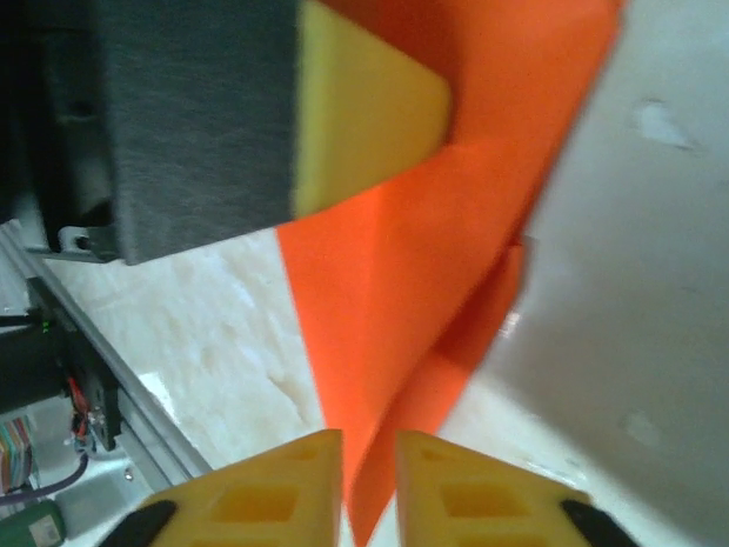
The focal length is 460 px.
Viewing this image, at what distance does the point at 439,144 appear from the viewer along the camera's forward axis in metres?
0.100

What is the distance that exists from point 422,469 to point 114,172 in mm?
71

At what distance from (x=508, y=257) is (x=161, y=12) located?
0.075m

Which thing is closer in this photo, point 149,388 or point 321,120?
point 321,120

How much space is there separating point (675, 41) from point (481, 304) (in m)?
0.058

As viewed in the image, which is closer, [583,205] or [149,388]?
[583,205]

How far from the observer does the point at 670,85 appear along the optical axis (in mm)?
73

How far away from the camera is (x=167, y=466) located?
0.938 feet

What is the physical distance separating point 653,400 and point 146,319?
0.807 feet

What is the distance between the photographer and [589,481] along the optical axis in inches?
3.74

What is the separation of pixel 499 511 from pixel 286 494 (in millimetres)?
33

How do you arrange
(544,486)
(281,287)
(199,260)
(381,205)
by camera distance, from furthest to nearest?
(199,260) → (281,287) → (381,205) → (544,486)

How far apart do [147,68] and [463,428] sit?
0.102 m

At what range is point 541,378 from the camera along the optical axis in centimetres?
9.8

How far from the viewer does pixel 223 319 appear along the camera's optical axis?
193 millimetres

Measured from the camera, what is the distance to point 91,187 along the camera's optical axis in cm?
9.1

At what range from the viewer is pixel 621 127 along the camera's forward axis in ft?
0.258

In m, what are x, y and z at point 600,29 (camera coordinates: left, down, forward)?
(-0.040, -0.041, 0.077)

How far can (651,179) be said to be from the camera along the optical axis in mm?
77

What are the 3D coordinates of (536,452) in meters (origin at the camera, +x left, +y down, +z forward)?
(-0.039, 0.040, 0.102)

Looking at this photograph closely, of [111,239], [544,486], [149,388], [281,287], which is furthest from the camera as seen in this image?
[149,388]

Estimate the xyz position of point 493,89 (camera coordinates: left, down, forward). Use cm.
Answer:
(-2.6, -3.7, 9.2)

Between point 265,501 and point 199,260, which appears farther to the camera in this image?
point 199,260
